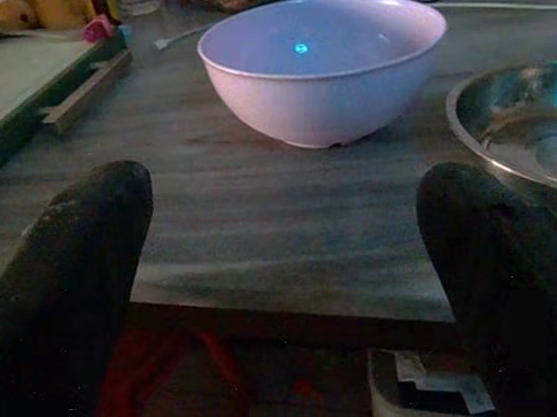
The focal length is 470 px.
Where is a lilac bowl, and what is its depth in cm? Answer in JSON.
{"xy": [323, 64], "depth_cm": 31.0}
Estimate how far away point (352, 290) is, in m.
0.18
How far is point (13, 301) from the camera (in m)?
0.06
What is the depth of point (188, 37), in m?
0.48
